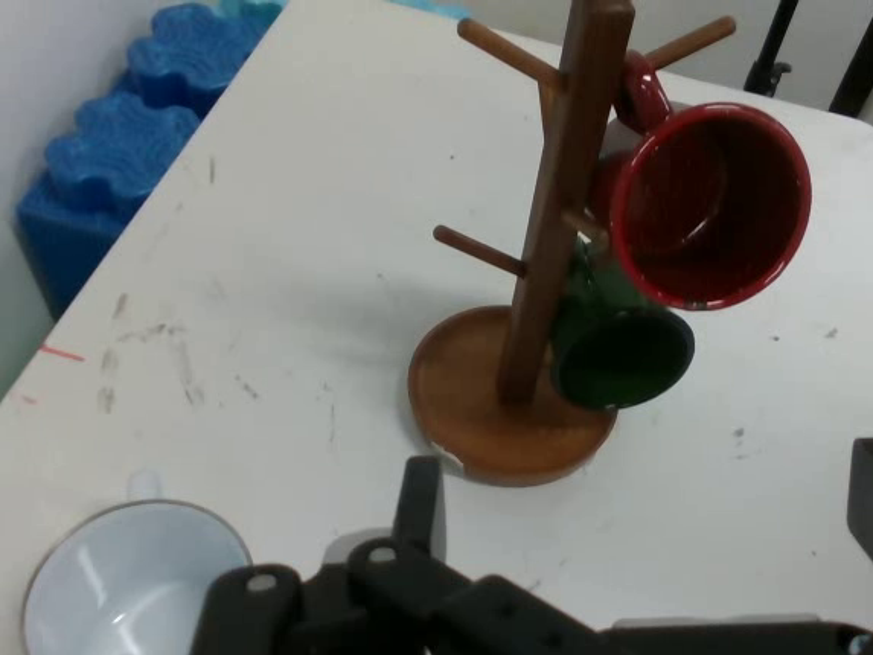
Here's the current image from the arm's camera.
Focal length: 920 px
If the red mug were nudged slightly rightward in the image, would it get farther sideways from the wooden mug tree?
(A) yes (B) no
(A)

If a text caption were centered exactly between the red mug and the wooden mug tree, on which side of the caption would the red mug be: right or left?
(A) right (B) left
(A)

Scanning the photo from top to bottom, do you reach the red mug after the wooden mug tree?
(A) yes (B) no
(B)

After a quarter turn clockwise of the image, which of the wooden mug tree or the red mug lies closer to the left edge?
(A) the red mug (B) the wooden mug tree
(B)

